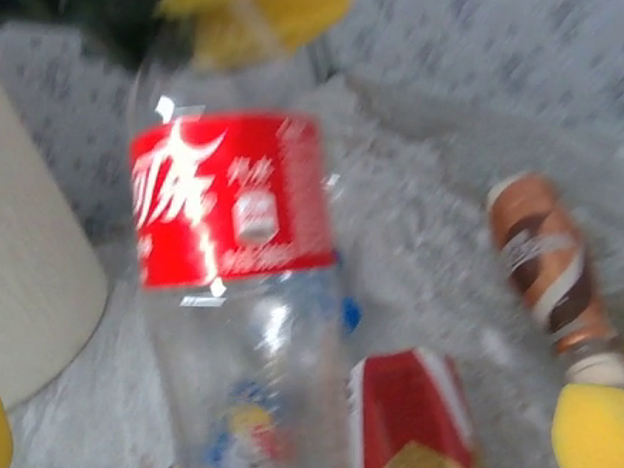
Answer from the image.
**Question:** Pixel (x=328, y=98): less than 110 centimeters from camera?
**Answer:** Yes.

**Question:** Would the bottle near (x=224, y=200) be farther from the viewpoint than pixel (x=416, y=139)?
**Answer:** No.

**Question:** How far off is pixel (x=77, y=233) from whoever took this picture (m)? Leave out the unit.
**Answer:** 0.511

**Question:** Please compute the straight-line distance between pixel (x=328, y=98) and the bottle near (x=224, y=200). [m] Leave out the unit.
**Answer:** 0.614

